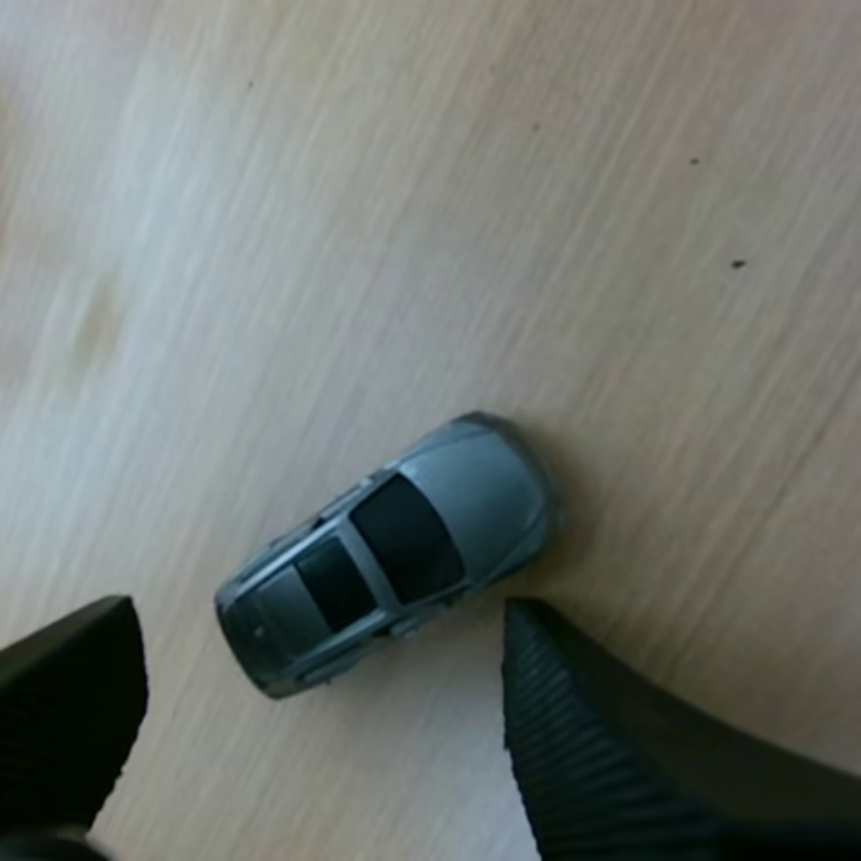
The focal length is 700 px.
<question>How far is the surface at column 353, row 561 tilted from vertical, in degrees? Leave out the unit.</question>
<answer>86</answer>
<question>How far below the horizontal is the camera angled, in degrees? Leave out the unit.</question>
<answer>72</answer>
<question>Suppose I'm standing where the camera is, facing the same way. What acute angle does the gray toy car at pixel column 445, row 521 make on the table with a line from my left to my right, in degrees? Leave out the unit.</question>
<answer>35</answer>
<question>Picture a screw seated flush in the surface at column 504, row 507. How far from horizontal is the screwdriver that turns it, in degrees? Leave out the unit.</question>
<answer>69</answer>
